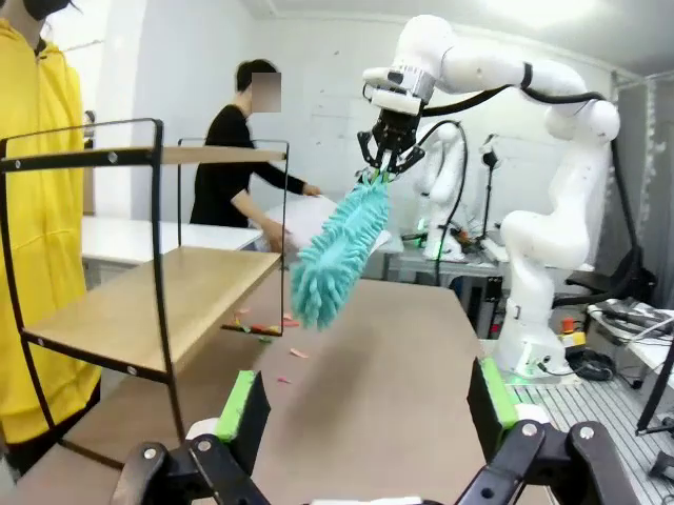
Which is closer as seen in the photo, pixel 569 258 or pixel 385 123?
pixel 385 123

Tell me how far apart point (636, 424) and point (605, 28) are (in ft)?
10.252

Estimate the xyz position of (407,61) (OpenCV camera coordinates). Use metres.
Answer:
(0.104, -0.352, 0.565)

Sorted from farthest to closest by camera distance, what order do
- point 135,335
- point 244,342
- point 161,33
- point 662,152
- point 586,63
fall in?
1. point 586,63
2. point 662,152
3. point 161,33
4. point 244,342
5. point 135,335

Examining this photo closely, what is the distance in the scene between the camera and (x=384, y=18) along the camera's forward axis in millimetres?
3048

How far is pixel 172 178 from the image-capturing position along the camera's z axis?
2.147m

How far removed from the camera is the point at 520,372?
0.839 m

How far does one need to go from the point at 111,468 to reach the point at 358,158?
3369 mm

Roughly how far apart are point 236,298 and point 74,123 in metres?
0.507

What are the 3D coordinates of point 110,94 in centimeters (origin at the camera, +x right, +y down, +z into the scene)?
(-124.0, -94.0, 158.7)

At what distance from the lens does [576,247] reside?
70.9cm

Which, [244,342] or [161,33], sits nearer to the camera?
[244,342]

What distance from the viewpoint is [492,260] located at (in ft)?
6.656

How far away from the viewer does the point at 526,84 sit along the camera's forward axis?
564mm

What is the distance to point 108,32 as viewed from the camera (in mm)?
1474

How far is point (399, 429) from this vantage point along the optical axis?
46.4 cm

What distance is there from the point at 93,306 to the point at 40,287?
24.9 cm

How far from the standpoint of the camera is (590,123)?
642 millimetres

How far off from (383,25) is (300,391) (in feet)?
11.816

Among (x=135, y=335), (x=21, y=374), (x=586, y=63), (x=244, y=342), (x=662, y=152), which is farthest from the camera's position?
(x=586, y=63)

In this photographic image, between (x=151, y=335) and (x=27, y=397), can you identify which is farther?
(x=27, y=397)

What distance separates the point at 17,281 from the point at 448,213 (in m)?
1.861

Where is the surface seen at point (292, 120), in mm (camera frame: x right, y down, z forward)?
(-494, -1423, 3355)
